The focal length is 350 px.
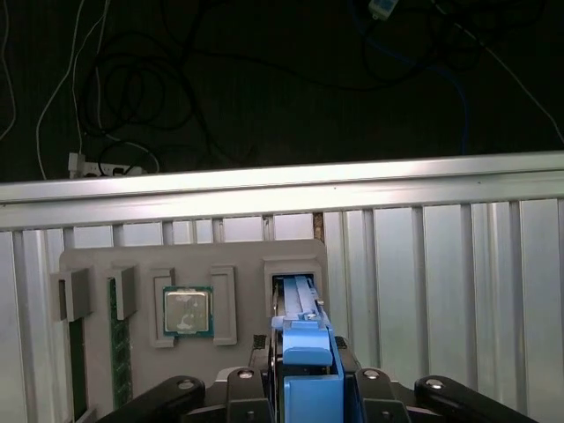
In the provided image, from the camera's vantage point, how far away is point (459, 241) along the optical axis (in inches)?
11.17

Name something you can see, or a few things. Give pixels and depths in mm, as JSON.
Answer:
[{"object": "floor", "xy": [264, 80], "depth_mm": 1100}, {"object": "disk", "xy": [304, 347], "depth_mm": 124}]

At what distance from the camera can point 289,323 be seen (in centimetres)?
14.4

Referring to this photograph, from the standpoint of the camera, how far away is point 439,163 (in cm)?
28.0

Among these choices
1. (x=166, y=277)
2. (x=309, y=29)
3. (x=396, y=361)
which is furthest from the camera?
(x=309, y=29)

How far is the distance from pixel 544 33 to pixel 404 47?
45.6 centimetres

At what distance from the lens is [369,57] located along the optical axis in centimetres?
110.7

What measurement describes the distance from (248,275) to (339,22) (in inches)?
42.55

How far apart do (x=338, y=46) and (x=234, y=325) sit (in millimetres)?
1067

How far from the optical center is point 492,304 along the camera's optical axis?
28.5 centimetres

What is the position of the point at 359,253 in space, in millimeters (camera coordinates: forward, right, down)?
(283, 63, 30)

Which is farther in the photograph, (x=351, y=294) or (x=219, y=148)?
(x=219, y=148)

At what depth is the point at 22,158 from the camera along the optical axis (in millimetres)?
1105

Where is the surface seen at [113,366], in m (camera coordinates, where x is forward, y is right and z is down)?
(0.249, -0.122, 0.108)

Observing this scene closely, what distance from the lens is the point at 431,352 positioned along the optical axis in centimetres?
28.6

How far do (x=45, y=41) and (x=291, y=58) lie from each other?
0.78 metres

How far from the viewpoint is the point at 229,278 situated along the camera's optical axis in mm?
264

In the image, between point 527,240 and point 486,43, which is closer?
point 527,240
